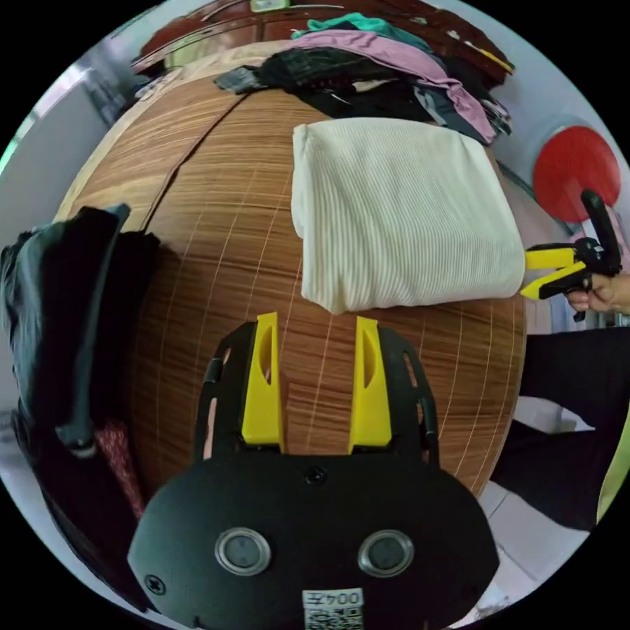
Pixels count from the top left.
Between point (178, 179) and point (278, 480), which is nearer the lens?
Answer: Pretty sure it's point (278, 480).
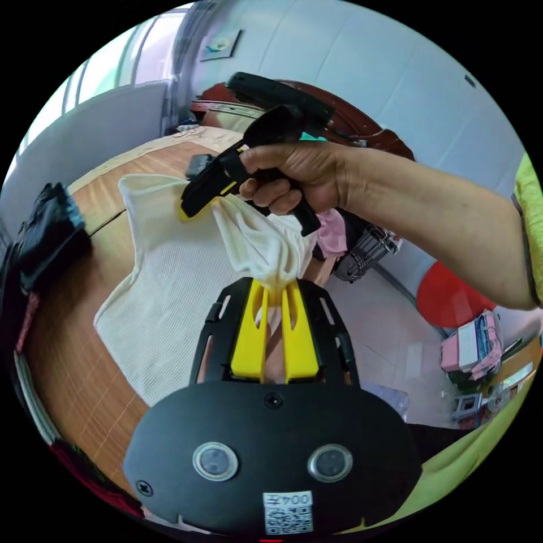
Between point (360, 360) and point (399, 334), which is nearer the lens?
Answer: Pretty sure it's point (360, 360).
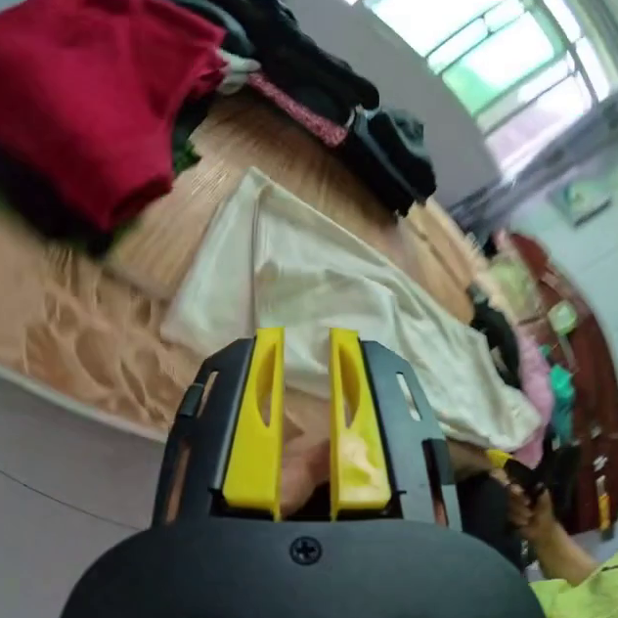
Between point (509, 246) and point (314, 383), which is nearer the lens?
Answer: Pretty sure it's point (314, 383).
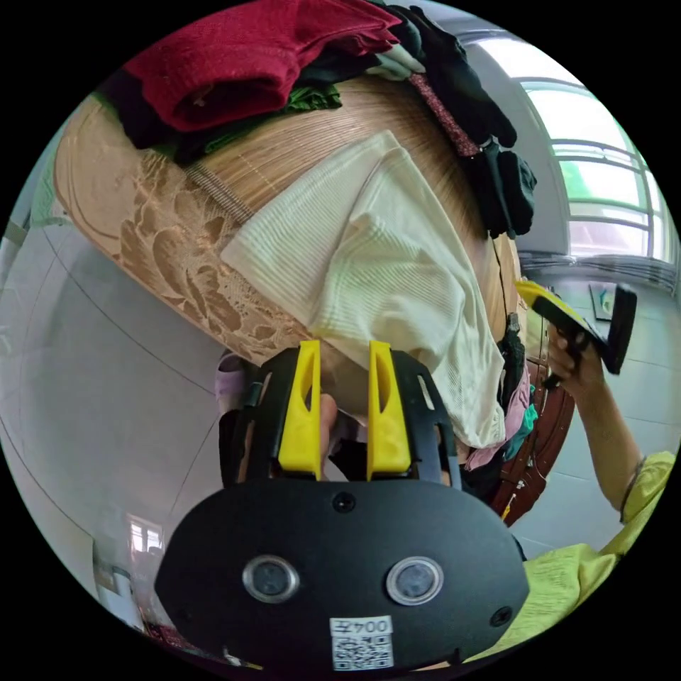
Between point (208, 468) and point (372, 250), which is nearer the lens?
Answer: Pretty sure it's point (372, 250).
